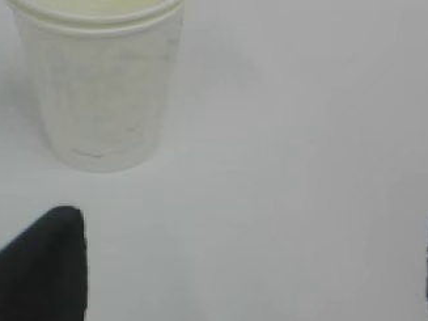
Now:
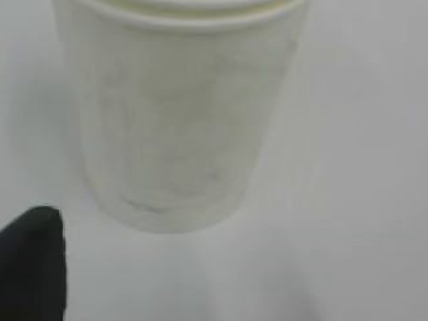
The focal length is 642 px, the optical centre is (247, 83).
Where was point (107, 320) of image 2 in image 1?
hidden
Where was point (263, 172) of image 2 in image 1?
[172, 130]
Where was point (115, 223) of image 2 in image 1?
[69, 169]
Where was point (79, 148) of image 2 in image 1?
[40, 123]
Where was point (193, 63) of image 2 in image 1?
[108, 56]
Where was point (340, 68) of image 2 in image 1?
[230, 55]
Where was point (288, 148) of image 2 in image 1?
[190, 113]
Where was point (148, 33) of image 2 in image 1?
[79, 40]
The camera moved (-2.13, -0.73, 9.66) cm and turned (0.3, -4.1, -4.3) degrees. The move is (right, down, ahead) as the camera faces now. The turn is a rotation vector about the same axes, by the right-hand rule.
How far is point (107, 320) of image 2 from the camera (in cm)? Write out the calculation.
In image 1: hidden, so can't triangulate
Depth by eye ≈ 16.5 cm
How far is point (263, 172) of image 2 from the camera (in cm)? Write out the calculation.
In image 1: (172, 130)
Lens distortion: small
With the camera's turn undone = (172, 130) rotated by (-0.3, 4.1, 4.3) degrees = (215, 129)
Parallax in x = 215 - 263 = -48 px
Pixels from centre = 215 - 247 = -32 px
Depth = (focal length * move right - pixels from centre * move ahead) / parallax = (642 * (-2.13) - (-32) * 9.66) / (-48) = (-1367.46 - (-309.12)) / (-48) = -1058.34 / (-48) = 22.0 cm
